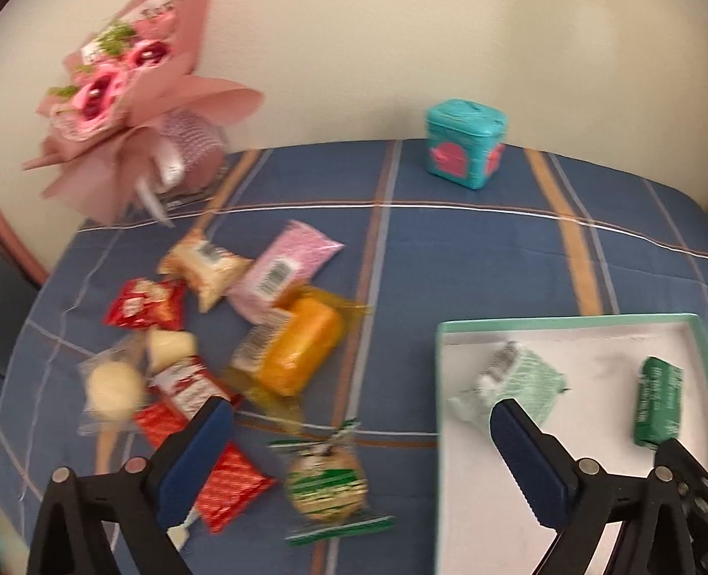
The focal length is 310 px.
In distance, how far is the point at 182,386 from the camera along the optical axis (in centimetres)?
20.2

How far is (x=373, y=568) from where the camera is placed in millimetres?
140

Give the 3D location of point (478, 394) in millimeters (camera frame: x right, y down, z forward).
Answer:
(78, 66, 174)

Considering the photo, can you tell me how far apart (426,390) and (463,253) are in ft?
0.437

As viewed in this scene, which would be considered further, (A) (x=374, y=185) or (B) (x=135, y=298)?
(A) (x=374, y=185)

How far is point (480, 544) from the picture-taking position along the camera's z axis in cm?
13.7

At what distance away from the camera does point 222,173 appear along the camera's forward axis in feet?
1.412

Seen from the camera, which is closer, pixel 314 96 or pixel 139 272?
pixel 139 272

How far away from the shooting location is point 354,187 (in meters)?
0.351

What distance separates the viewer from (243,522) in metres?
0.165

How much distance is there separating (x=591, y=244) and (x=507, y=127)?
0.705 feet

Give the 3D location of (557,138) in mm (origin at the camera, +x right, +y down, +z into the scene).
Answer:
(302, -230, 352)

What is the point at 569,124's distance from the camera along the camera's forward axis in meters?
0.328

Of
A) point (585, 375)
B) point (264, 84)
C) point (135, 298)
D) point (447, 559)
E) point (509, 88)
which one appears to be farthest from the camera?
point (264, 84)

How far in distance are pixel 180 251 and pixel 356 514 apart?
0.920 feet

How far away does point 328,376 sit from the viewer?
228 mm

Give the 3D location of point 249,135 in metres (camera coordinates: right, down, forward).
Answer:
(-0.170, -0.250, 0.444)

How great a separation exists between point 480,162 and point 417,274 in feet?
0.513

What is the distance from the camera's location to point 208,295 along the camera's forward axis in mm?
265

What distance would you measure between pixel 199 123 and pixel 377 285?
0.282 m

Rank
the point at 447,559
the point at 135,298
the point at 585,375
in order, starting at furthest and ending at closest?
the point at 135,298, the point at 585,375, the point at 447,559

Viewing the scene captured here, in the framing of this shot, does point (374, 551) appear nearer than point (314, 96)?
Yes

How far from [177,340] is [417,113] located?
40.8cm
